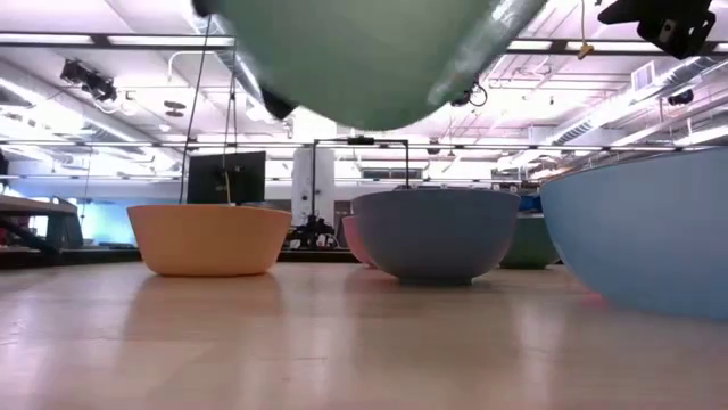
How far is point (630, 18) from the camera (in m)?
0.29
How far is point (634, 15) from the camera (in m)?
0.29
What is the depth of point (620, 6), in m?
0.29
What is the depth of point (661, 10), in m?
0.29
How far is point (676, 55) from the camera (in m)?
0.33
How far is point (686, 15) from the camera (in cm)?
29.1
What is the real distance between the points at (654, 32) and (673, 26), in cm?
1.9
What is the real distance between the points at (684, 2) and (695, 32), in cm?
4.5
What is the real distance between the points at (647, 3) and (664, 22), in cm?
6.9
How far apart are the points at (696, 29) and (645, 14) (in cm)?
6.2
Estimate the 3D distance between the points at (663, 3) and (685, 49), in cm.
6.5
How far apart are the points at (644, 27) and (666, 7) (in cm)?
8.6
